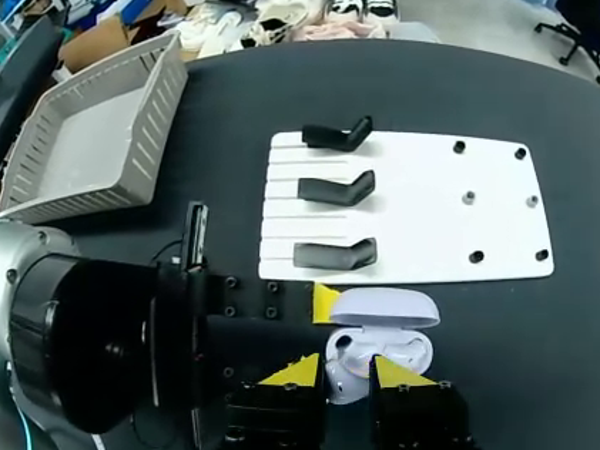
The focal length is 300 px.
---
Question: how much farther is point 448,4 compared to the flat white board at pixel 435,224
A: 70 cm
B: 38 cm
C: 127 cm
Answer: C

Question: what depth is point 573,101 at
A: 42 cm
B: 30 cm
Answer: B

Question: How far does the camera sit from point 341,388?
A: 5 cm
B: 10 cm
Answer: B

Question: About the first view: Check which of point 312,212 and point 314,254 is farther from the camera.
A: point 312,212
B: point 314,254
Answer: A

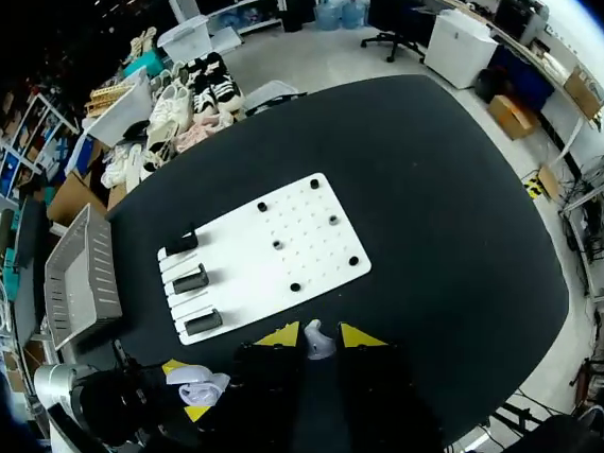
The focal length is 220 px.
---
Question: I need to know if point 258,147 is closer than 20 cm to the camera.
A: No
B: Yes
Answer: A

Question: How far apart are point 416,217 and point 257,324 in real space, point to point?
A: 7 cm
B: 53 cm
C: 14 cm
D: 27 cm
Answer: D

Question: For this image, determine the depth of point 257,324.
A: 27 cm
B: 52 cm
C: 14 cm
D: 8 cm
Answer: A

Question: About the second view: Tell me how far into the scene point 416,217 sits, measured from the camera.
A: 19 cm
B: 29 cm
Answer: B

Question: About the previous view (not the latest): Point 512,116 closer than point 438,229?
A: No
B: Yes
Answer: A

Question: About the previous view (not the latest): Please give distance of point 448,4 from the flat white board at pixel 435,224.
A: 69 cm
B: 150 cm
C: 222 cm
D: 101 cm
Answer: C

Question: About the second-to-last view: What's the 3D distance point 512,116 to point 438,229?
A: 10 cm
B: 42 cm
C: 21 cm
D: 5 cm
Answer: C

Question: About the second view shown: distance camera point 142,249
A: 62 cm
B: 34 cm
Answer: B

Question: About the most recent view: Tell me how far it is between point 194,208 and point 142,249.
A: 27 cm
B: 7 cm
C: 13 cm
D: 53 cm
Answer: C

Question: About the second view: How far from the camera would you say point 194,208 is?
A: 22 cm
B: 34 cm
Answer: B

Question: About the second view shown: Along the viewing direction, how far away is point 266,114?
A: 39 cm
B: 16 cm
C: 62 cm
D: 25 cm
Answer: A

